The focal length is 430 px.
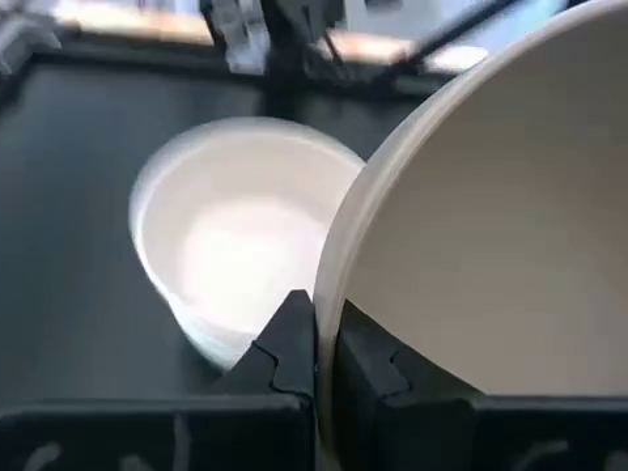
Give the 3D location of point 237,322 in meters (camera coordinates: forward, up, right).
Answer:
(0.286, -0.060, -0.053)

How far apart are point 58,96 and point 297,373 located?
59.7cm

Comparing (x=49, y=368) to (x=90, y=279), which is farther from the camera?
(x=90, y=279)

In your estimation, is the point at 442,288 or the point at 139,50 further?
the point at 139,50

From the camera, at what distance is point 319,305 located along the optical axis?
9.2 centimetres

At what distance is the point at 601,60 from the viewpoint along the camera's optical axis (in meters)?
0.117

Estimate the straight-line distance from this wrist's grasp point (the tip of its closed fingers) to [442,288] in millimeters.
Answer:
47

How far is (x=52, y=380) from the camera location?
31.4 centimetres

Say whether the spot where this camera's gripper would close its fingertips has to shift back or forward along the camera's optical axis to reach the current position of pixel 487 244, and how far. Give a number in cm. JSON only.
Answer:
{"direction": "forward", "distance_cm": 2.9}

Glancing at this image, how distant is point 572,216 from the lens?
0.146 metres

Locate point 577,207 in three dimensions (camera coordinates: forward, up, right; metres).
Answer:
(0.145, 0.009, 0.085)

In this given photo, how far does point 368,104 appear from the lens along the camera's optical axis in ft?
1.990

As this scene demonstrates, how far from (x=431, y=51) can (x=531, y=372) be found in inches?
22.14

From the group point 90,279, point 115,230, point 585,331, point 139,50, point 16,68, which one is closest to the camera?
point 585,331

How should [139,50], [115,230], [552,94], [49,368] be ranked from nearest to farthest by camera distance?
1. [552,94]
2. [49,368]
3. [115,230]
4. [139,50]

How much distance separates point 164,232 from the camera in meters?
0.282

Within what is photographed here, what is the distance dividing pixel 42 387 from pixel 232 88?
17.16 inches

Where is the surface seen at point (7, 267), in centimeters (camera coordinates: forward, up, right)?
(36.5, -3.0, -28.4)

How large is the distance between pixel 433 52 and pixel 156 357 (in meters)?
0.543

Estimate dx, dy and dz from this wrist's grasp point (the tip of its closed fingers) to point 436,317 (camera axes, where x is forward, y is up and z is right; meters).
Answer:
(0.026, -0.006, 0.037)

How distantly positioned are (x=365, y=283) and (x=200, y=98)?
51.3 cm

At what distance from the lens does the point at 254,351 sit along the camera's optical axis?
0.237 feet

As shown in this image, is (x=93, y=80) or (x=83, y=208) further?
(x=93, y=80)

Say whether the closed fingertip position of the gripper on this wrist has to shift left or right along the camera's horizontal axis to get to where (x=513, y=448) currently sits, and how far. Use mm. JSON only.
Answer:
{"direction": "right", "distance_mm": 17}

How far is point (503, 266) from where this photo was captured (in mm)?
144

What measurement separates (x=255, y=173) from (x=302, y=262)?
3.01 inches

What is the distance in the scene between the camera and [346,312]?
9.2 cm
